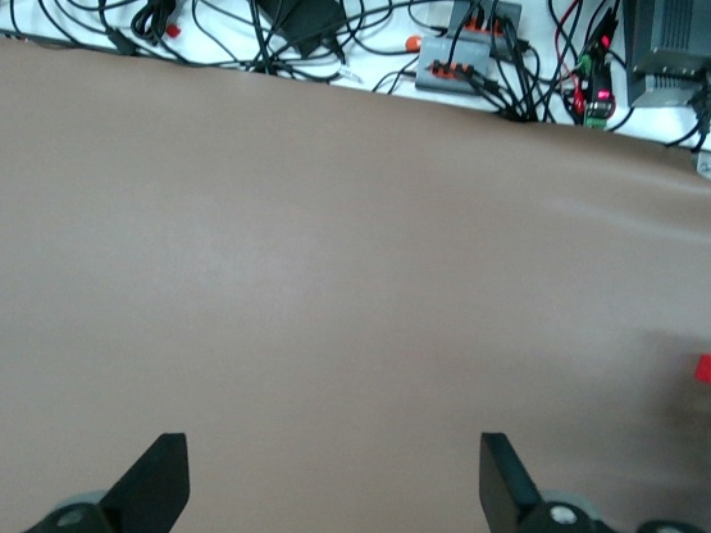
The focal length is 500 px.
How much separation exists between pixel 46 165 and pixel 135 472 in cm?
72.9

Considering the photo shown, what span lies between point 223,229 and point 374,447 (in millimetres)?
360

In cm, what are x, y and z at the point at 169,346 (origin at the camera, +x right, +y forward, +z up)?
(-25.5, 68.3, -11.0)

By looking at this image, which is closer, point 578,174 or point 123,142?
point 578,174

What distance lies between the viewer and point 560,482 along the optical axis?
0.632m

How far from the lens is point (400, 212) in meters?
0.675

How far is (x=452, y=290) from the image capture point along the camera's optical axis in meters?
0.663

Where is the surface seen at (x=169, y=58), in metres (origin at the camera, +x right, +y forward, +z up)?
(-0.265, 0.719, 0.297)

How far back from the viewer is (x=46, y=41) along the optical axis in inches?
28.81

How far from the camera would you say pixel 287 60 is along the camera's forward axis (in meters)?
0.709

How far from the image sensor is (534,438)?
25.18 inches

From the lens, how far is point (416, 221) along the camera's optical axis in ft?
2.208

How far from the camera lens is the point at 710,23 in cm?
56.9

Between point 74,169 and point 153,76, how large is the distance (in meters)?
0.173

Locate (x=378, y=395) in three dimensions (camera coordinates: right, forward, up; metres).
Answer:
(0.031, 0.660, -0.172)

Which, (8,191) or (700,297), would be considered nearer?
(700,297)

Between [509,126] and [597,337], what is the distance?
1.008 ft

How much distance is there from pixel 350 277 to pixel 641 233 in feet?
1.290

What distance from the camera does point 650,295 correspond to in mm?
647

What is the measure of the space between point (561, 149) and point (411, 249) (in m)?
0.242

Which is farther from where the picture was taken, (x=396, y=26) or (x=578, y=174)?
(x=396, y=26)
